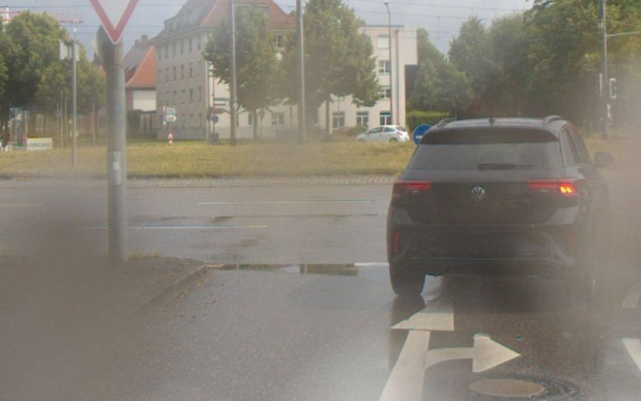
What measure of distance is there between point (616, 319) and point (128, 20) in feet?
18.4

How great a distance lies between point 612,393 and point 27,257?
653 centimetres

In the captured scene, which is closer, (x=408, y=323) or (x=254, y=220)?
(x=408, y=323)

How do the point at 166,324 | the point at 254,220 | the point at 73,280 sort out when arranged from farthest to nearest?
the point at 254,220 → the point at 73,280 → the point at 166,324

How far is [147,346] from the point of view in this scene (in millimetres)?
8212

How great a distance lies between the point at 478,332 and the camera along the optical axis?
9.17m

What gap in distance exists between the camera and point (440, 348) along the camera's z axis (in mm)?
8140

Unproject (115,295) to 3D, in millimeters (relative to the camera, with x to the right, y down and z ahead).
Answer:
(-1707, 750, 9825)

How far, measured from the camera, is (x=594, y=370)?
30.8 feet

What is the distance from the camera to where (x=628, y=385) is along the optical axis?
9287 millimetres

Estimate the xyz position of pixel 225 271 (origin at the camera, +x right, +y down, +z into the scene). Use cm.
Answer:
(-97, 69, 1206)

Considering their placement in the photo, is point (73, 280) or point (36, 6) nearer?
point (73, 280)

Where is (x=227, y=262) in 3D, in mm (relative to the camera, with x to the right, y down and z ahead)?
(-1051, 665, 13300)

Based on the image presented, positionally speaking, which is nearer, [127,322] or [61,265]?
[127,322]

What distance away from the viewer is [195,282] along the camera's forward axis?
37.5 ft

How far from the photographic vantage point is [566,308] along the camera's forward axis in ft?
31.1

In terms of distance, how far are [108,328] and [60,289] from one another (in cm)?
210

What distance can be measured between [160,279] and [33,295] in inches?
56.8

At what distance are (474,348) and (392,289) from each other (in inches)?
75.5

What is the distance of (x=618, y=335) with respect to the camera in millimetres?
9365

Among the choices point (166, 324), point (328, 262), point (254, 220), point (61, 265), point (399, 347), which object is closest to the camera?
point (399, 347)

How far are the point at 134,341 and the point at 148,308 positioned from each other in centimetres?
88

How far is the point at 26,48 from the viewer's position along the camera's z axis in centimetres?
1179
